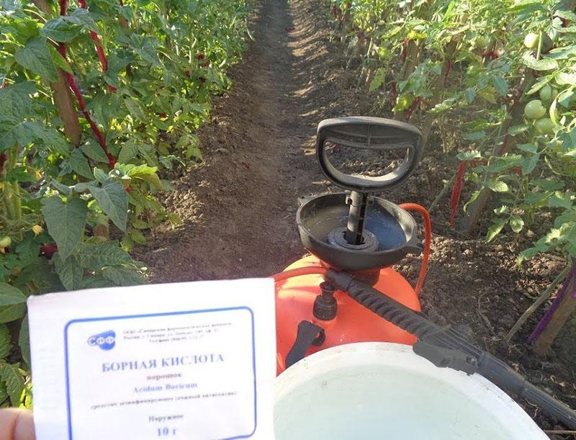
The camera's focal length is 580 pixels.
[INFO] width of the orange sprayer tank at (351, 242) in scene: 19 centimeters.
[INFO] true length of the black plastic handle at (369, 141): 14 centimeters.
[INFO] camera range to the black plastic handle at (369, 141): 79 centimeters.
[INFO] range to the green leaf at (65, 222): 70 centimeters.
